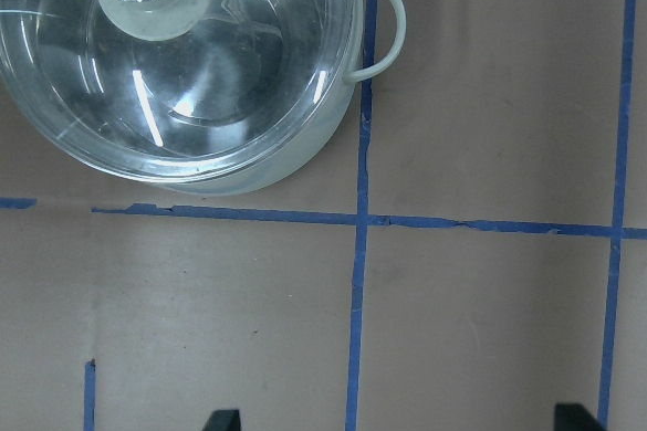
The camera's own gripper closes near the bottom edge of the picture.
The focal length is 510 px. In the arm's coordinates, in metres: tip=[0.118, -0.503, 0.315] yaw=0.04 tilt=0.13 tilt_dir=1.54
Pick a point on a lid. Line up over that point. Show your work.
Lid: pixel (166, 74)
Spot straight below the gripper: (368, 301)
Offset right in the image ≈ -0.151 m
Offset up in the image ≈ 0.186 m
Image right, in the arm's axes = (cos(yaw), sin(yaw)) = (cos(0.04), sin(0.04)) = (0.999, 0.040)
Image up, in the arm's axes = (-sin(yaw), cos(yaw)) = (-0.040, 0.999)
Move = offset right · image right + offset up · image up = -0.151 · (0.999, 0.040) + 0.186 · (-0.040, 0.999) = (-0.158, 0.180) m
New position = tip + move = (0.118, -0.503) + (-0.158, 0.180) = (-0.040, -0.323) m
Distance to move = √((-0.158)² + 0.180²) = 0.240 m
Lined up already (within 0.02 m)? 0.240 ≥ 0.02, so no
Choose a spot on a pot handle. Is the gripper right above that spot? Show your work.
Pot handle: pixel (352, 76)
Spot straight below the gripper: (368, 301)
Offset right in the image ≈ -0.010 m
Offset up in the image ≈ 0.175 m
Image right, in the arm's axes = (cos(yaw), sin(yaw)) = (cos(0.04), sin(0.04)) = (0.999, 0.040)
Image up, in the arm's axes = (-sin(yaw), cos(yaw)) = (-0.040, 0.999)
Move = offset right · image right + offset up · image up = -0.010 · (0.999, 0.040) + 0.175 · (-0.040, 0.999) = (-0.017, 0.174) m
New position = tip + move = (0.118, -0.503) + (-0.017, 0.174) = (0.101, -0.329) m
Distance to move = √((-0.017)² + 0.174²) = 0.175 m
Lined up (within 0.02 m)? 0.175 ≥ 0.02, so no
